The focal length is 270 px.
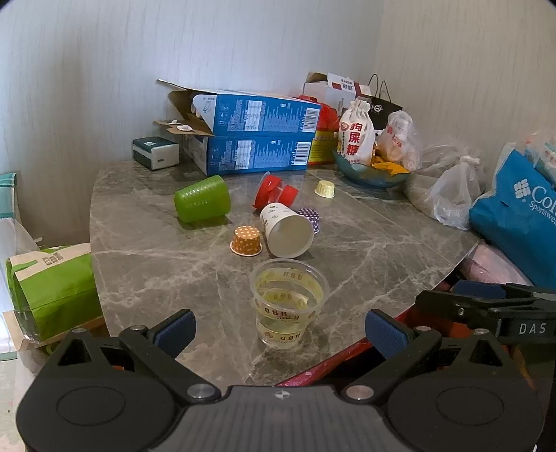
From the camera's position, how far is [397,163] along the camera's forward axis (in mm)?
706

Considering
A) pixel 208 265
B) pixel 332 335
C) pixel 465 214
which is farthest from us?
pixel 465 214

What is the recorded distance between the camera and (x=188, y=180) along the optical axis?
607 millimetres

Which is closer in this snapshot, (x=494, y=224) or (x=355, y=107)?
(x=494, y=224)

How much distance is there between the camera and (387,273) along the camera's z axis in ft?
1.335

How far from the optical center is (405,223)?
584 mm

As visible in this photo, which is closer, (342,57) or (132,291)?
(132,291)

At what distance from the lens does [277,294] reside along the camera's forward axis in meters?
0.255

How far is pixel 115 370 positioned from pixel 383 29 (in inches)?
56.50

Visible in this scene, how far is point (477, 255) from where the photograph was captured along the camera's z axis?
576 mm

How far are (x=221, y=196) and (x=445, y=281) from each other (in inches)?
18.15

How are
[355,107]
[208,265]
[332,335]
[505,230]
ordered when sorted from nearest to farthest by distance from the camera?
[332,335] < [208,265] < [505,230] < [355,107]

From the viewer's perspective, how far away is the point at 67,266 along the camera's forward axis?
1.288 feet

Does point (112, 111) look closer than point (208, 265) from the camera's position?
No

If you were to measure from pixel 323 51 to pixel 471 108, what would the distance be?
0.619m

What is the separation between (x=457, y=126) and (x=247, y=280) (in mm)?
1005

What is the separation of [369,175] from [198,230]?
1.575ft

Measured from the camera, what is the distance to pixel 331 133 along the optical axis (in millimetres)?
819

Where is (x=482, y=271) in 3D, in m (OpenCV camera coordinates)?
(0.543, 0.107, 0.554)

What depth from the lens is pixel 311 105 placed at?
0.685m

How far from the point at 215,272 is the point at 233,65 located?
71.6 centimetres

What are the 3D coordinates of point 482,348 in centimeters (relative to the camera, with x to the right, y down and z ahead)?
(7.6, 4.3, 7.0)

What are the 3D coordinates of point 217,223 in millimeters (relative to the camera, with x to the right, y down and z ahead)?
(-105, -5, 459)
